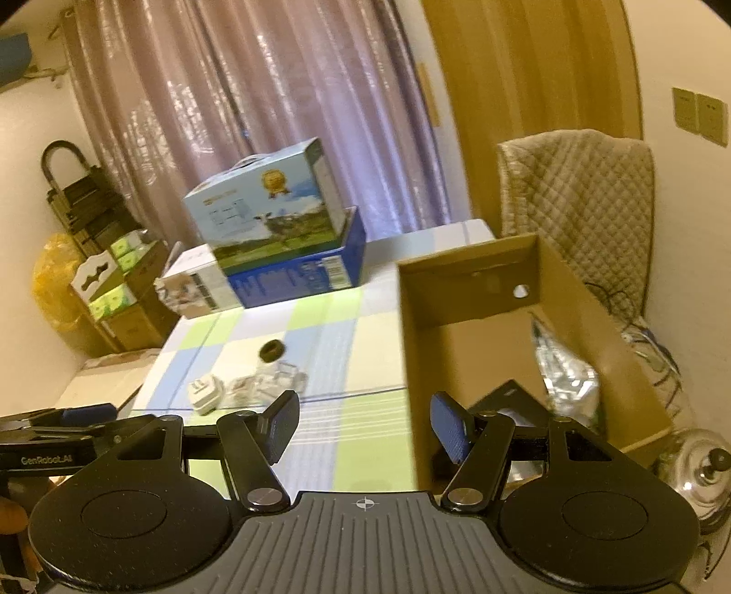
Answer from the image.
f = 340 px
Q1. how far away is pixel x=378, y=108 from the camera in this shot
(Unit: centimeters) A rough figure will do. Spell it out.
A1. one hundred thirty-one centimetres

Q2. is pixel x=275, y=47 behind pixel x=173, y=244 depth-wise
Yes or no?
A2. no

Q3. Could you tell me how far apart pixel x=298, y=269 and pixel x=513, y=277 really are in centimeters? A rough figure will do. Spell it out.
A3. forty-one centimetres

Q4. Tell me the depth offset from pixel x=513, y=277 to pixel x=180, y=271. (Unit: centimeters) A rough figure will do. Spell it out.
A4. twenty-five centimetres

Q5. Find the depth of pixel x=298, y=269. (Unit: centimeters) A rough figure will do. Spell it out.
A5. sixty-seven centimetres

